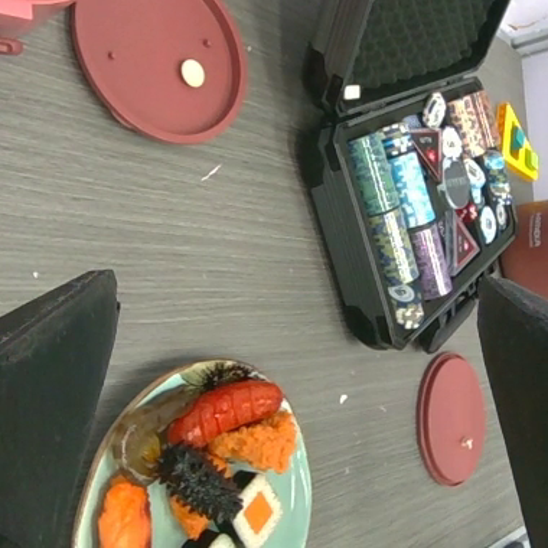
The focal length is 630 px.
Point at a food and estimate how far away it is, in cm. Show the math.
Position in the image: (124, 522)
Opposite edges: (103, 511), (149, 511)
Apparent size = 149 - 103 = 46 px
Actual size ≈ 2.7 cm
Depth = focal length · actual size / apparent size = 630 · 2.7 / 46 = 37.0 cm
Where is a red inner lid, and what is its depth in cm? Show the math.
Position in the image: (452, 418)
Opposite edges: (451, 354), (451, 485)
Apparent size = 485 - 354 = 131 px
Actual size ≈ 13.9 cm
Depth = focal length · actual size / apparent size = 630 · 13.9 / 131 = 66.8 cm
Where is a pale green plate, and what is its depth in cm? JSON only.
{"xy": [290, 483], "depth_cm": 47.3}
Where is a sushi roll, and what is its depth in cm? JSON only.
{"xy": [257, 519], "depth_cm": 42.8}
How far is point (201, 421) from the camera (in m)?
0.398
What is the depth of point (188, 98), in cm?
46.6
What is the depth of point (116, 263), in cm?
40.9
